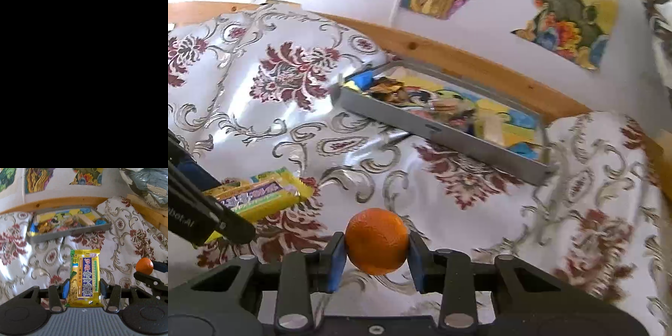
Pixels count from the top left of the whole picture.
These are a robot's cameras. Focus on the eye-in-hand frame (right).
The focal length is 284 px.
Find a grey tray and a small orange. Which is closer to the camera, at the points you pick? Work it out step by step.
Grey tray: at (433, 132), depth: about 41.2 cm
Small orange: at (376, 241), depth: about 13.0 cm
Comparison: 13.0 < 41.2
Closer to the camera: small orange
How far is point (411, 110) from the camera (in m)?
0.46
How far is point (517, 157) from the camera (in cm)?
36.7
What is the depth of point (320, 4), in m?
0.73
